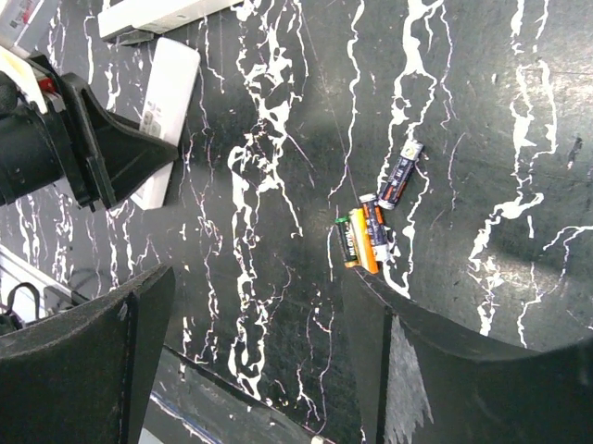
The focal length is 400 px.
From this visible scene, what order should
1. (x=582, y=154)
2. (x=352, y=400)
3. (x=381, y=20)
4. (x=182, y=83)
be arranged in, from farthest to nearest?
(x=182, y=83), (x=352, y=400), (x=381, y=20), (x=582, y=154)

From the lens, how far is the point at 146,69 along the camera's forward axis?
369 mm

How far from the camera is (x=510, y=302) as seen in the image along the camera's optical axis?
220mm

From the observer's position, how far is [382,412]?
0.099 meters

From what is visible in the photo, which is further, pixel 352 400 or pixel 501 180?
pixel 352 400

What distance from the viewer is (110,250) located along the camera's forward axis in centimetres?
45.6

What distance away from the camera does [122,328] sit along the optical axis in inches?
3.90

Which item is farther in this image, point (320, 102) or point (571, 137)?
point (320, 102)

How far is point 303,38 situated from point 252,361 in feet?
0.848

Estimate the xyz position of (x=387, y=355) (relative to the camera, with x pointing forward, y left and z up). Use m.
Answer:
(0.094, -0.021, -0.031)

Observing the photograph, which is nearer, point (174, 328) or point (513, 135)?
point (513, 135)

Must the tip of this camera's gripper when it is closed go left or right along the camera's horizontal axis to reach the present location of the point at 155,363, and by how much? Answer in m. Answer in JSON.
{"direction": "left", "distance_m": 0.030}

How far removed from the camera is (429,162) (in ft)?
0.768

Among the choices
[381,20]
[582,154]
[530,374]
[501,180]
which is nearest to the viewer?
[530,374]

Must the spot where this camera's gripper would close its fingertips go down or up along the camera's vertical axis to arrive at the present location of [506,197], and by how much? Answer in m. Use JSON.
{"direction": "up", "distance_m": 0.032}

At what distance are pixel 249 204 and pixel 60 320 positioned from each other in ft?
0.768

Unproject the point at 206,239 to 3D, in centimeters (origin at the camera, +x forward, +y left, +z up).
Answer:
(35.5, 8.1, -1.5)

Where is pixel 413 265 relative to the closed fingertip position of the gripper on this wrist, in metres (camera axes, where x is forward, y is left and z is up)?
(0.100, -0.086, -0.008)

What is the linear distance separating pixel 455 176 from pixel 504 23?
78mm

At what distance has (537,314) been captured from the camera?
0.213 m

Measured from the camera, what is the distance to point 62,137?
25.0 centimetres

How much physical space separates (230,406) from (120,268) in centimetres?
19.9

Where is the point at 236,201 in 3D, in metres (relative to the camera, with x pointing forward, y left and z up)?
(0.327, 0.049, 0.017)

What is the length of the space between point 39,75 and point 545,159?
0.952 ft

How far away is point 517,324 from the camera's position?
0.220m

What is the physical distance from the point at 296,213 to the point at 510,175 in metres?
0.139

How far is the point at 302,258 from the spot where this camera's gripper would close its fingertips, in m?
0.149
